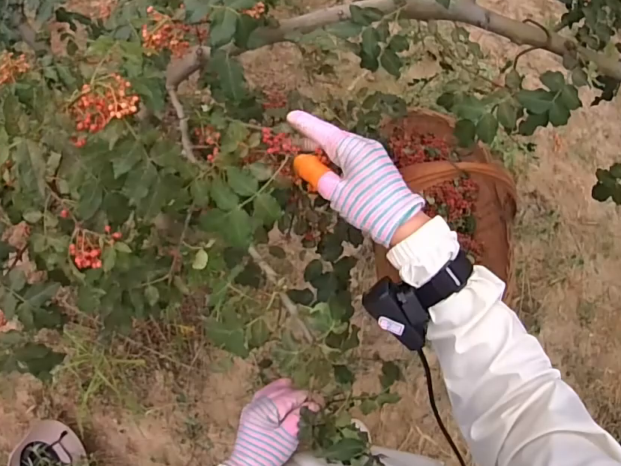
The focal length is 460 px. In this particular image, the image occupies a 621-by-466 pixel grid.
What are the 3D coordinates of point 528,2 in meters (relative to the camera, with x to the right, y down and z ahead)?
(1.652, -1.589, 2.770)

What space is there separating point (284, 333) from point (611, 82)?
21.62 inches

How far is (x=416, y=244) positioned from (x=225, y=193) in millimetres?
196

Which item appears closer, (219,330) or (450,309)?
(450,309)

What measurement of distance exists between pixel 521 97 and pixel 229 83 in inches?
11.84

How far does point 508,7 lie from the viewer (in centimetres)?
268.7

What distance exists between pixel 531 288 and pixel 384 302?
145.9 centimetres

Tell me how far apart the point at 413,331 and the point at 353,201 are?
0.130m

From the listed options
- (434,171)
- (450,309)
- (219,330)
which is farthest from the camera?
(434,171)

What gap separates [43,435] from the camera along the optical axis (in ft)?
3.940

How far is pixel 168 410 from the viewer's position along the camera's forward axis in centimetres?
137.2

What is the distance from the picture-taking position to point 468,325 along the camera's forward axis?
1.220 feet

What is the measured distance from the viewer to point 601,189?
0.525m

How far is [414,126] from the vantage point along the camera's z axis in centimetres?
100.7

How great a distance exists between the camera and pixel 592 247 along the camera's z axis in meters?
1.872

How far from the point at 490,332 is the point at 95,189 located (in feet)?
1.161

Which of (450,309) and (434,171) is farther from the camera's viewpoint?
(434,171)

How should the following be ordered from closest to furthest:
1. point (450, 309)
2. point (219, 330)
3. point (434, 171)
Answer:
point (450, 309) → point (219, 330) → point (434, 171)

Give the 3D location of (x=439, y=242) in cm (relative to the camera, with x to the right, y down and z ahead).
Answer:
(11.1, 1.0, 38.5)

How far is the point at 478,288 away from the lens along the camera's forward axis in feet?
1.245

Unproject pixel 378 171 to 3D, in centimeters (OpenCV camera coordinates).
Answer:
(6.1, -5.4, 40.4)

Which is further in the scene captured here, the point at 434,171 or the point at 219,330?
the point at 434,171

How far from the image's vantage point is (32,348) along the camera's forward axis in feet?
1.309
